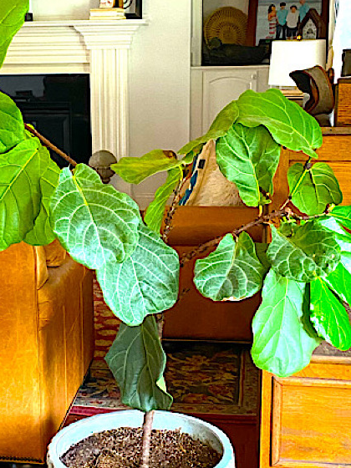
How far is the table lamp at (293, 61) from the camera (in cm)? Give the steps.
Edges: (268, 67), (324, 66)
True size ≈ 24.6 cm
Size in the image = √((324 - 268)² + (67 - 66)²) = 56 px
Focal length ≈ 820 px
Depth = focal length × true size / size in the image = 820 × 24.6 / 56 = 360.2 cm
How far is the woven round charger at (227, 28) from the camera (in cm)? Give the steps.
Edges: (203, 25), (247, 25)
True size ≈ 31.1 cm
Size in the image = 247 - 203 = 44 px
Depth = focal length × true size / size in the image = 820 × 31.1 / 44 = 579.6 cm
